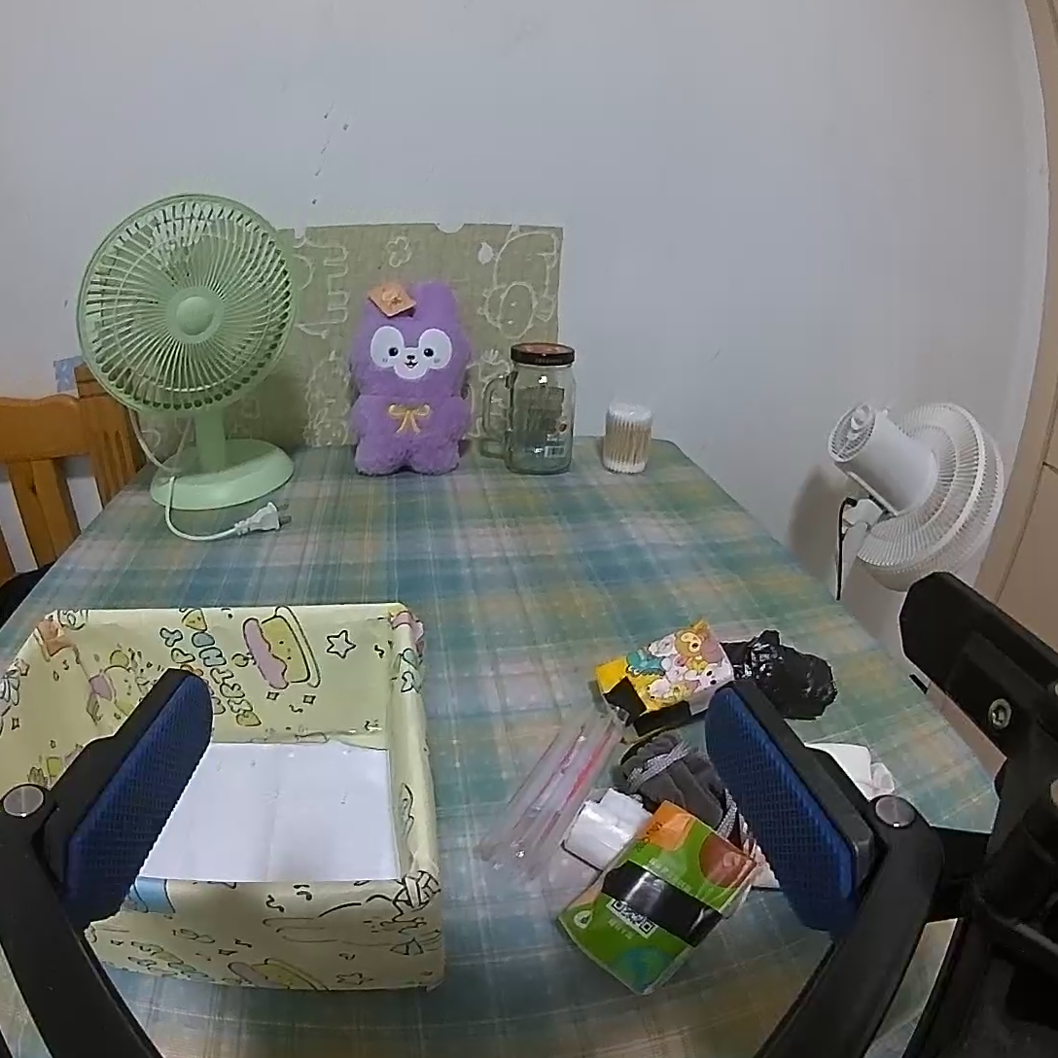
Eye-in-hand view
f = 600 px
### Farther one, the green desk fan at (186, 291) or the yellow cartoon-print box at (304, 677)?
Looks like the green desk fan.

### The purple plush toy at (407, 361) — depth (meters)?
The depth is 0.649 metres.

### Grasp planning: width of the purple plush toy at (407, 361) (meters)?
Looks like 0.129 metres.

